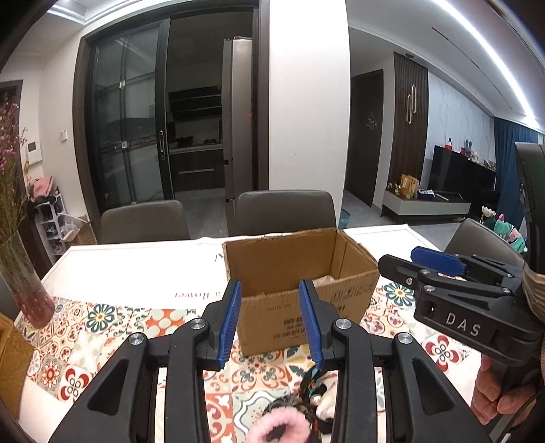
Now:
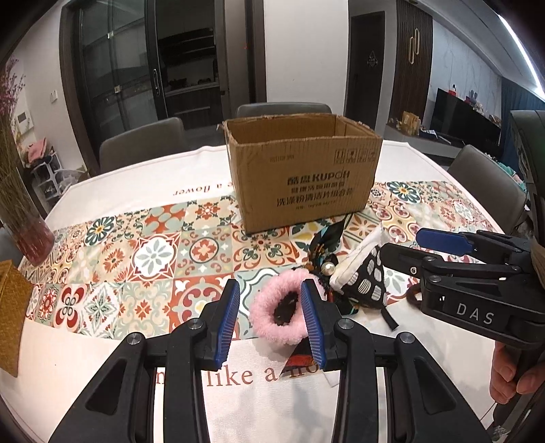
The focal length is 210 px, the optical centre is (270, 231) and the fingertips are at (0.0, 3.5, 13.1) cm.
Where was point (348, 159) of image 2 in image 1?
[345, 297]
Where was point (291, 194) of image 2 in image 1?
[286, 330]
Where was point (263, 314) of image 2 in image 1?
[257, 441]
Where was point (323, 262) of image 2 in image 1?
[312, 394]
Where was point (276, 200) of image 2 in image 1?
[272, 335]
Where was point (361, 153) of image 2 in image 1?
[358, 288]
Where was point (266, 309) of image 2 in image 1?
[260, 438]
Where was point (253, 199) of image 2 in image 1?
[250, 336]
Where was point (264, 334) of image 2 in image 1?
out of view
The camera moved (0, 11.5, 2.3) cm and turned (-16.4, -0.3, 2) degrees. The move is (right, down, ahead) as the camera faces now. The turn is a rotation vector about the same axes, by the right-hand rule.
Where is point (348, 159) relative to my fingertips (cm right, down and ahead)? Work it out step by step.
In image 1: (345, 297)
Lens distortion: too large to triangulate
Depth by eye ≈ 28.3 cm
Right of the camera ≈ 11.7 cm
Down from the camera ≈ -10.6 cm
From the fingertips = (right, down, depth) - fingertips = (11.7, -10.6, 28.3) - (0.0, 3.5, 13.1) = (11.7, -14.1, 15.2) cm
Between the fingers? no
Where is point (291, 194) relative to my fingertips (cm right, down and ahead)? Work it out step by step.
In image 1: (286, 330)
Lens distortion: too large to triangulate
Depth by eye ≈ 30.3 cm
Right of the camera ≈ 3.1 cm
Down from the camera ≈ -5.5 cm
From the fingertips = (right, down, depth) - fingertips = (3.1, -5.5, 30.3) - (0.0, 3.5, 13.1) = (3.1, -9.0, 17.2) cm
Between the fingers? no
